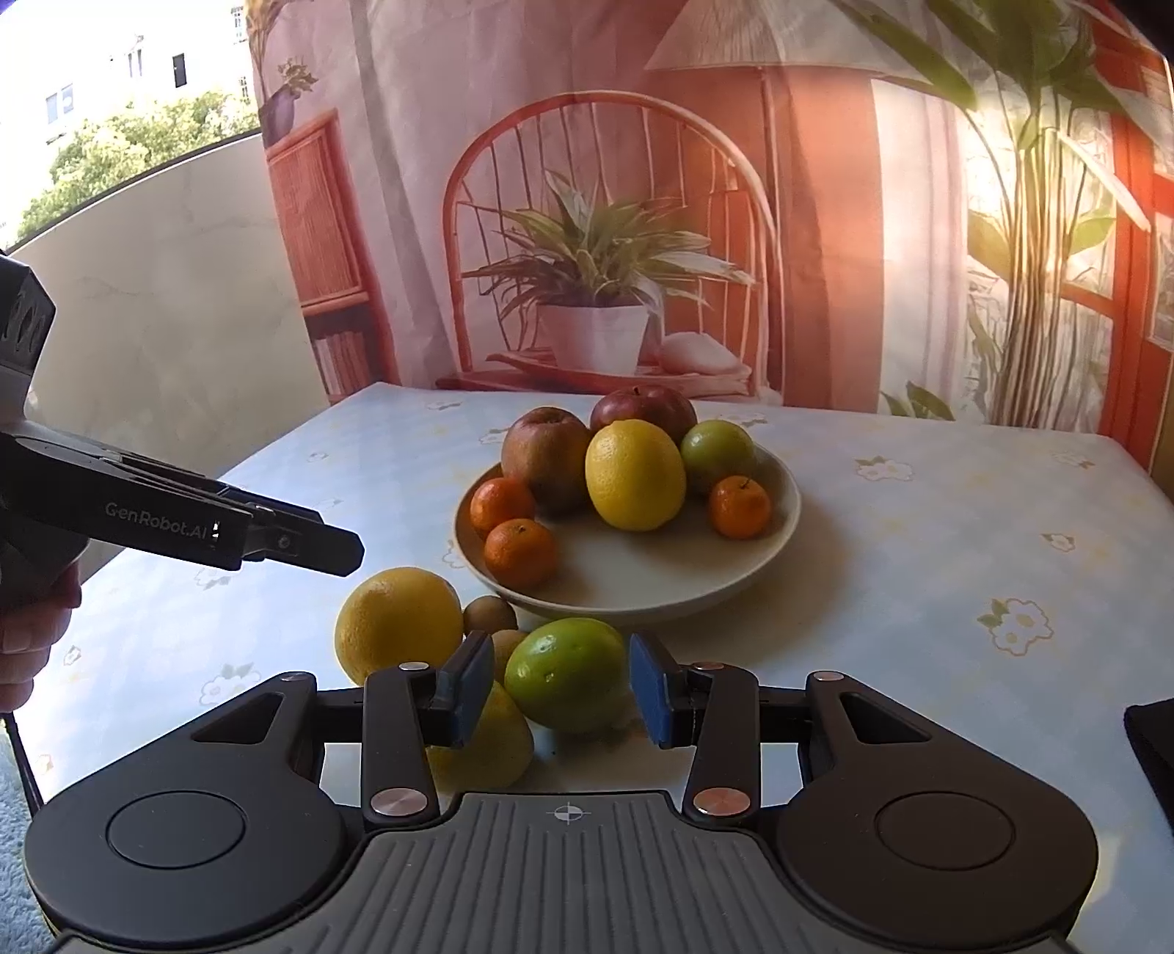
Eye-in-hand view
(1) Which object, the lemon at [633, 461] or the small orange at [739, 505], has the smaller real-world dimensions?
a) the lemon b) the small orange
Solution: b
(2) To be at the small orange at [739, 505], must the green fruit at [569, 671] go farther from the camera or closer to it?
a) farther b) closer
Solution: a
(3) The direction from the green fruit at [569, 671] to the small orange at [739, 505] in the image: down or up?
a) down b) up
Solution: b
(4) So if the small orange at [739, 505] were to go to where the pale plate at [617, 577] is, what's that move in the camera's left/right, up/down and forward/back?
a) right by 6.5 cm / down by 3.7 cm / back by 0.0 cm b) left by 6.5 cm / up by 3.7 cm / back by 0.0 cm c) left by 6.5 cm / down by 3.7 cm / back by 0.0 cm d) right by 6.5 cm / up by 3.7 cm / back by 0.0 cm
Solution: c
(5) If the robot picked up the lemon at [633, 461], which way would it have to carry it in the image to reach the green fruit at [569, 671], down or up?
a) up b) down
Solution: b
